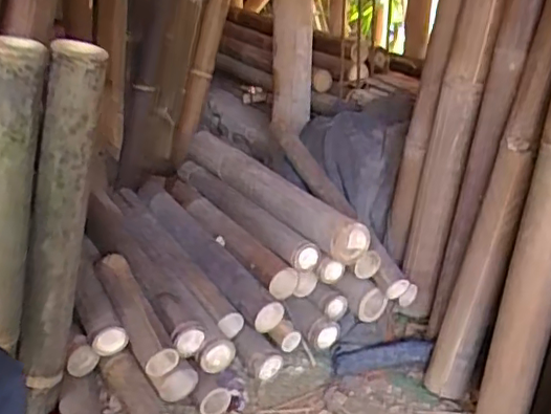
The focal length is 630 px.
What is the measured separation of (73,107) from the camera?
807 millimetres

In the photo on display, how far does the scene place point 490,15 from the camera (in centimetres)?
111.7

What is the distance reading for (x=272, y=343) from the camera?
1143 millimetres

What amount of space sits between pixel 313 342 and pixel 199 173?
0.501 metres

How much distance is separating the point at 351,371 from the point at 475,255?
30.7cm

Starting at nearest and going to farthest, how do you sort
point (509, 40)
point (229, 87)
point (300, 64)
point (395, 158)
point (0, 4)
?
point (0, 4) → point (509, 40) → point (395, 158) → point (300, 64) → point (229, 87)

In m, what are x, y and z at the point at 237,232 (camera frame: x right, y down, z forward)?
(-0.078, 0.051, 1.285)

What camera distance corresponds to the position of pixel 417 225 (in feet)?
4.239

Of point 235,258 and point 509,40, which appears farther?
point 235,258

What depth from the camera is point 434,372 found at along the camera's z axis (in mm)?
1120

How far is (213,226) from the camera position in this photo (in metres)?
1.314

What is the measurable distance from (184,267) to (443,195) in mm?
522

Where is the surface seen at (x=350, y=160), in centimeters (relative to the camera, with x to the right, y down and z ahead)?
(16.9, -10.4, 140.9)

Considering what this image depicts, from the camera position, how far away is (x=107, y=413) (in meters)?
1.052

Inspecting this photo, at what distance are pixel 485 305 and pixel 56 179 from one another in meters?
0.718

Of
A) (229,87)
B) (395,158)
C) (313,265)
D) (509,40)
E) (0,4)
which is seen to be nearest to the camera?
(0,4)

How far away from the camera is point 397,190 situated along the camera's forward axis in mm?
1344

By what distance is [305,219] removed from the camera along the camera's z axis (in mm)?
1170

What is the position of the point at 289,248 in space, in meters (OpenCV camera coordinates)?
(0.027, 0.078, 1.171)

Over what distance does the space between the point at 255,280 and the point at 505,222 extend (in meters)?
0.456

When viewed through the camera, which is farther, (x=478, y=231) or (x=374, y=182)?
(x=374, y=182)

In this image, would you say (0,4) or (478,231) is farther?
(478,231)

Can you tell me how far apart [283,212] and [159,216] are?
305 millimetres
